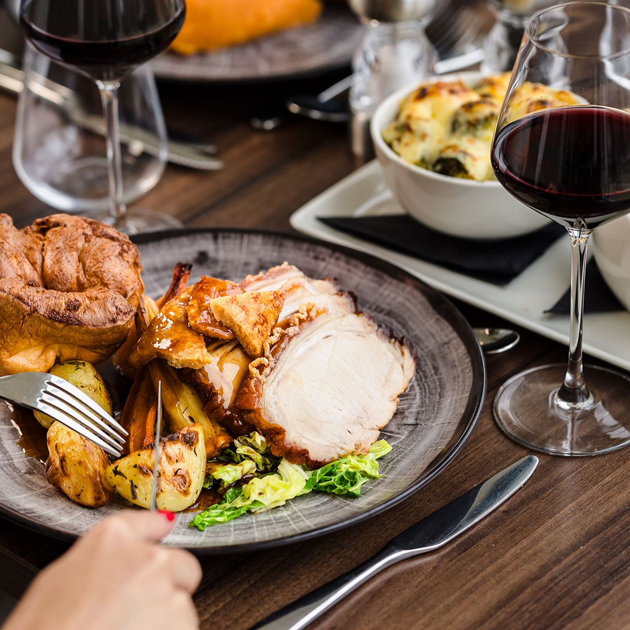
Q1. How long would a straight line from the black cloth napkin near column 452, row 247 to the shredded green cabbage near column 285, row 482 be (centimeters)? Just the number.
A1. 22.2

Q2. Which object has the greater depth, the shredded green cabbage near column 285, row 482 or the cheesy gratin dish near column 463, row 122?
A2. cheesy gratin dish

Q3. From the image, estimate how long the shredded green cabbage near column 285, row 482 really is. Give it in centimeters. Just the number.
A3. 9.5

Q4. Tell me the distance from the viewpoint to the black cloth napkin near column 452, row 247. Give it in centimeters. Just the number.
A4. 75.7

